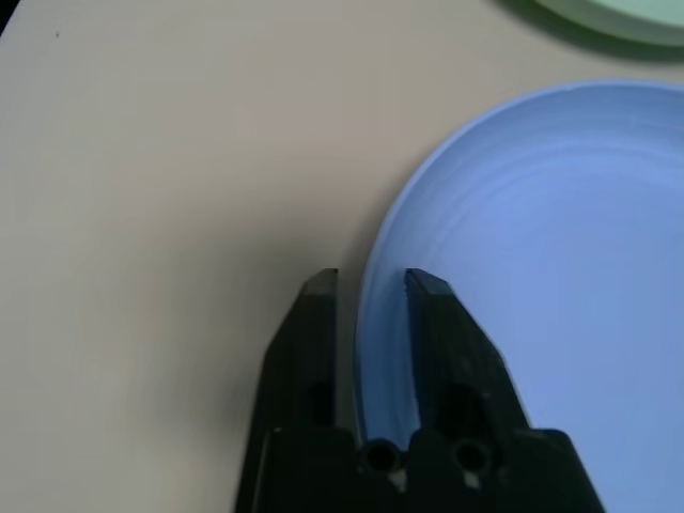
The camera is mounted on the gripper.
How far off is pixel (223, 279) from whoever took this picture?
Answer:
0.148 metres
Could you estimate how far pixel (498, 304) is from the camera?
Answer:
0.140 metres
Guess how far pixel (181, 419) is from the lens.
Answer:
0.134 metres
